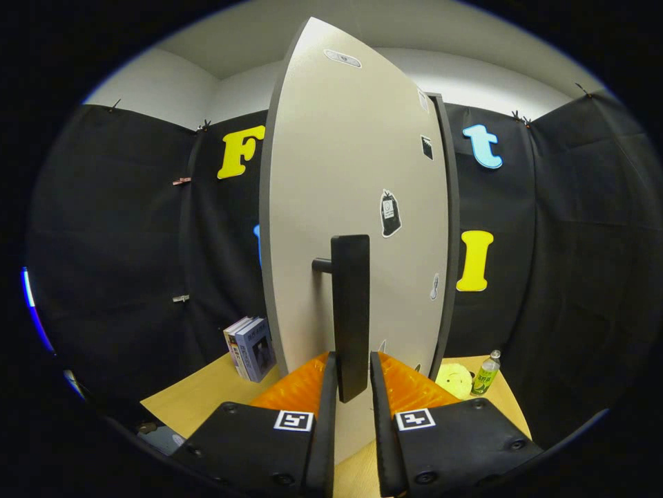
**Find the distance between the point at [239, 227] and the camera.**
~92.9 centimeters

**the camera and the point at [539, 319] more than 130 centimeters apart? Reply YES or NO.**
NO

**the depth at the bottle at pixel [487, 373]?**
~40.9 centimeters

